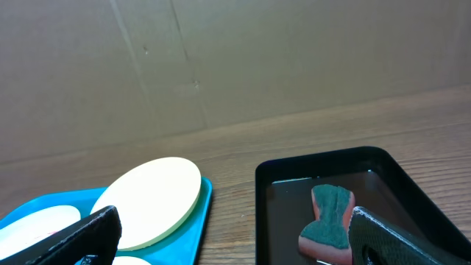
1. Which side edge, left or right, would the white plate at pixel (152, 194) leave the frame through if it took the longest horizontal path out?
right
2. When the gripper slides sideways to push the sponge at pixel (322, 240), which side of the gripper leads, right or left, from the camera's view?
right
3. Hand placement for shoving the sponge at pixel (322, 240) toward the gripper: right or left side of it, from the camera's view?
right
